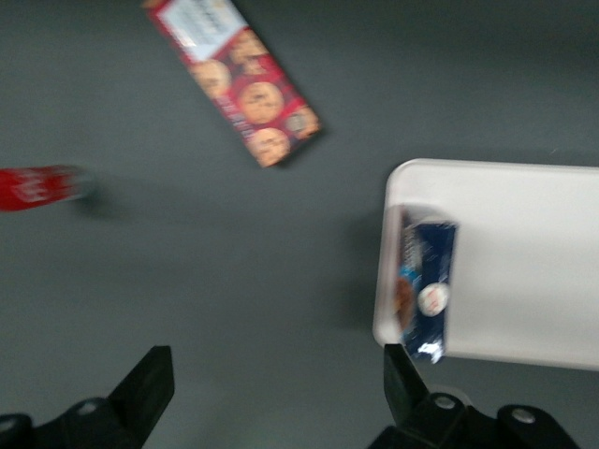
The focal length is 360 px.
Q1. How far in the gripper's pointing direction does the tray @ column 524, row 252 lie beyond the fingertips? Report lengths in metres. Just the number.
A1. 0.294

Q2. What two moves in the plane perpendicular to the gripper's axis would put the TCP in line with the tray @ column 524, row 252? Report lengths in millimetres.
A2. 297 right; 26 down

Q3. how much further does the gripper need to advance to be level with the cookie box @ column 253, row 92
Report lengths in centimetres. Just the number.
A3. 29.6

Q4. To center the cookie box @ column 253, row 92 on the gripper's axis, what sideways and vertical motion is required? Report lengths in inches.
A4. 1.7 left; 6.6 up

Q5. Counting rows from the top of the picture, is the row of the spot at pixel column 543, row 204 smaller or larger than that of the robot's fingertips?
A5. smaller

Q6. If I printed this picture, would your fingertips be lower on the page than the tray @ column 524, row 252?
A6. yes

